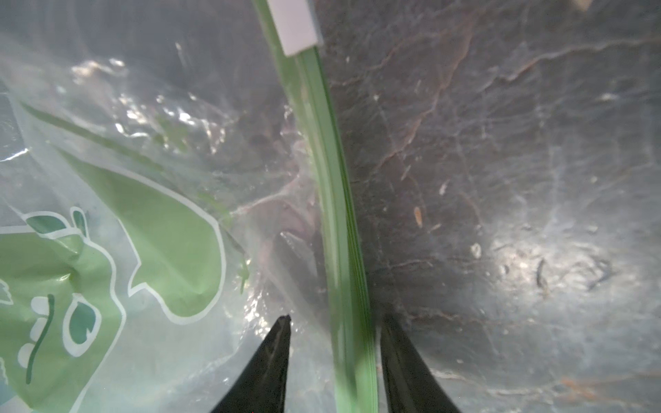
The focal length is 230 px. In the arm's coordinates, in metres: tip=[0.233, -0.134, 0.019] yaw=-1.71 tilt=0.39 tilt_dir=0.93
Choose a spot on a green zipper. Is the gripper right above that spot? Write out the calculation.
Green zipper: at (359, 383)
Where the gripper would land: (333, 330)
Gap right in the image ~ 0.013 m
Gap up in the image ~ -0.012 m
Image right, in the arm's axes = (cos(yaw), sin(yaw)) = (cos(-1.71), sin(-1.71)) = (-0.139, -0.990)
Image up, in the arm's axes = (-sin(yaw), cos(yaw)) = (0.990, -0.139)
Move = gap right * image right + gap up * image up = 0.013 * (-0.139, -0.990) + (-0.012) * (0.990, -0.139) = (-0.014, -0.011) m
Target = tip + move = (0.233, -0.134) + (-0.014, -0.011) = (0.219, -0.145) m
Distance to move = sqrt((-0.014)**2 + (-0.011)**2) = 0.018 m
Lined up (within 0.02 m)? 0.018 < 0.02, so yes
